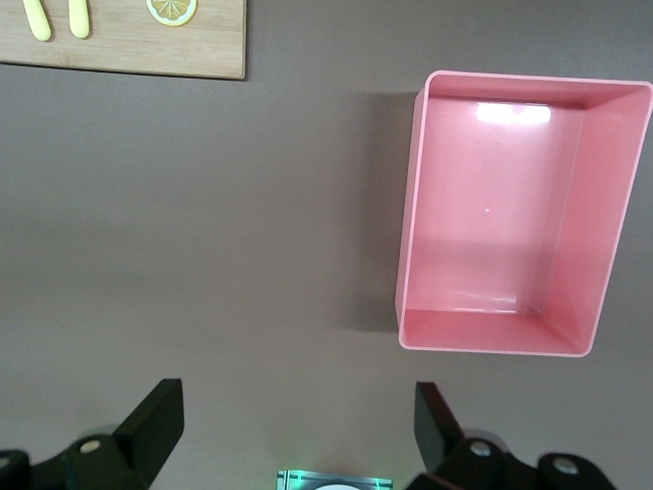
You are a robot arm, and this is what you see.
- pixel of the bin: (500, 225)
